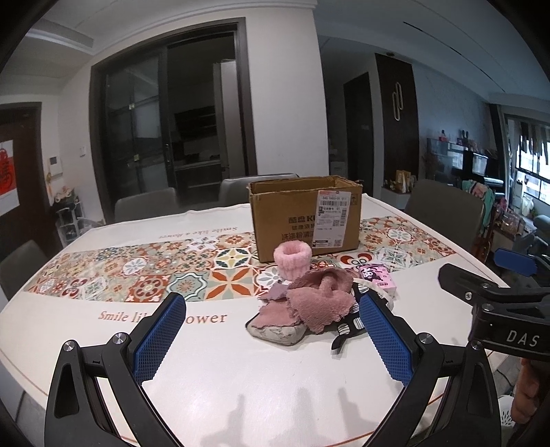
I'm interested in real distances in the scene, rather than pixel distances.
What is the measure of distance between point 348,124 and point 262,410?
3.90 metres

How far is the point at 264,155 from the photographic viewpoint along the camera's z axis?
1555 millimetres

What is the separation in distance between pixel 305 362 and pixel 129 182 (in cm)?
204.5

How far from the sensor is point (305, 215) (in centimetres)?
41.0

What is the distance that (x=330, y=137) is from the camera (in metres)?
3.74

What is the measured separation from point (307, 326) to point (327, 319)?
1.12 inches

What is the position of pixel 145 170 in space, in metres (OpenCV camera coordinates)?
(-1.133, -0.565, 1.589)

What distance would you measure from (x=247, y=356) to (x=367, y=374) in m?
0.15

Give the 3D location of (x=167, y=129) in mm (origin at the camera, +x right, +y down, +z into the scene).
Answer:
(-874, -867, 1451)

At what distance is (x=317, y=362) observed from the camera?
0.22m

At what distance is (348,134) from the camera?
10.713ft

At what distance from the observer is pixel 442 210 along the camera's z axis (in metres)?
0.53

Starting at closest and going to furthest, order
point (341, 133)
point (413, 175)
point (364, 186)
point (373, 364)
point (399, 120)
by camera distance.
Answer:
point (373, 364) < point (399, 120) < point (413, 175) < point (364, 186) < point (341, 133)

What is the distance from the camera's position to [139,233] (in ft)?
2.23

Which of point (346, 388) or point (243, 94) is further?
point (243, 94)

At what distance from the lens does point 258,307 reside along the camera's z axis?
12.78 inches

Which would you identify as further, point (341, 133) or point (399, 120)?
point (341, 133)
